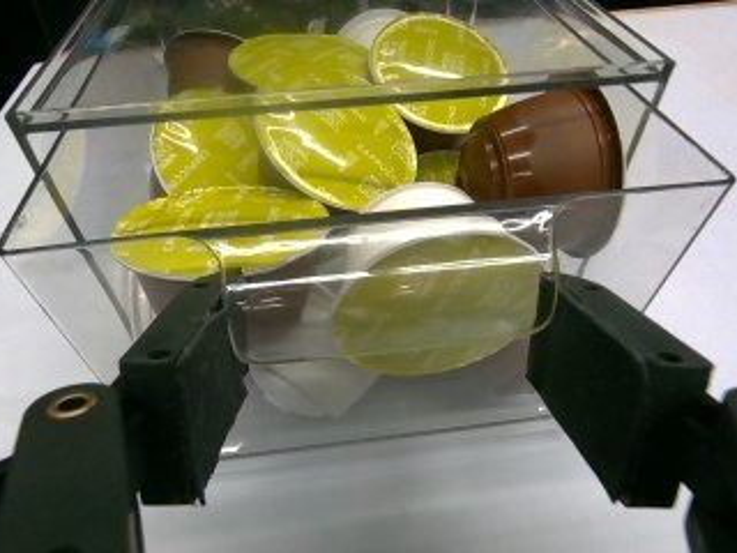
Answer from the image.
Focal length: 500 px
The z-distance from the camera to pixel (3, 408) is 8 in.
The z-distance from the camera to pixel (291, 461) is 8 in.
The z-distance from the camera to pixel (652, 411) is 3 in.
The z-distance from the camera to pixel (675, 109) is 16 in.
